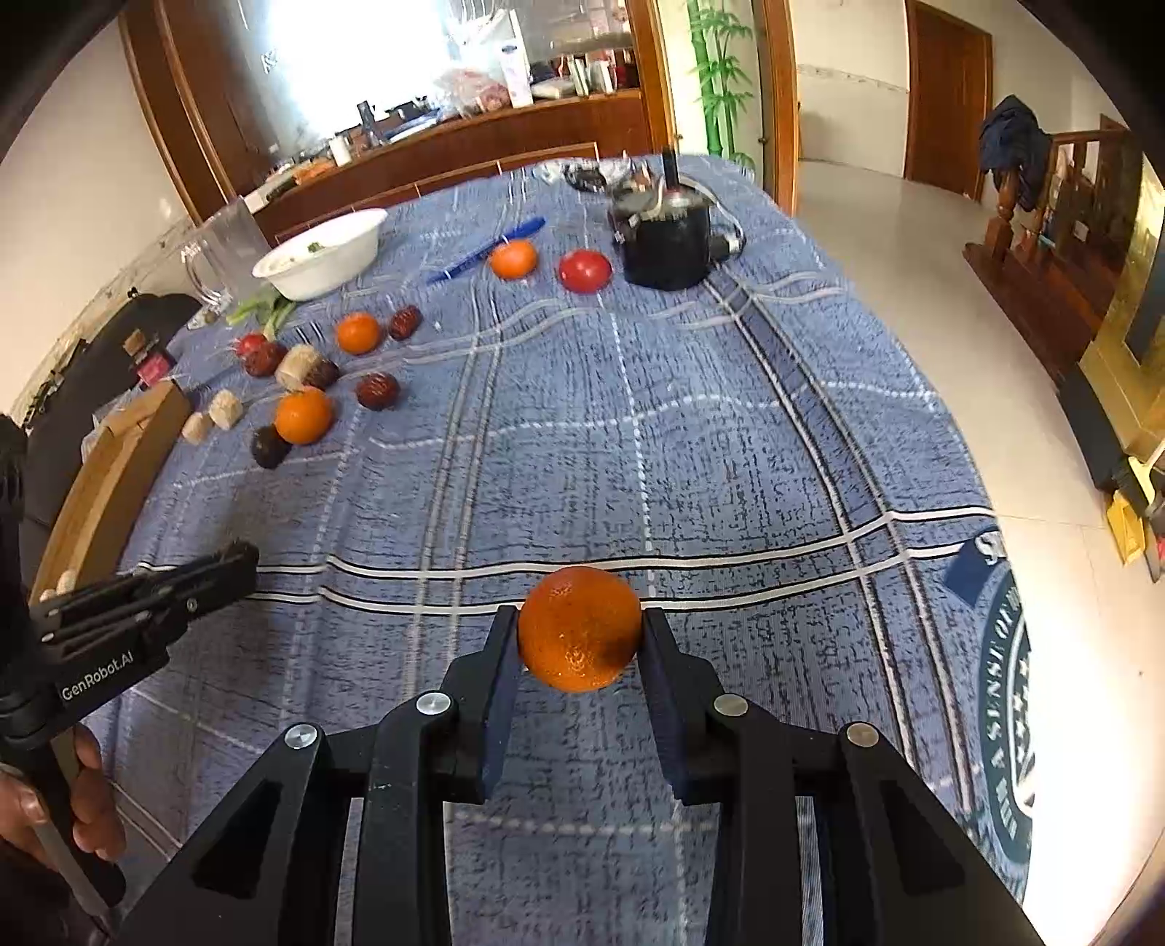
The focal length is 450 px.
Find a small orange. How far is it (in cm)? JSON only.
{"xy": [580, 629], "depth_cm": 10.2}
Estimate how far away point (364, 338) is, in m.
0.26
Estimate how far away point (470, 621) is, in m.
0.15
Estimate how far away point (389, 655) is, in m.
0.15
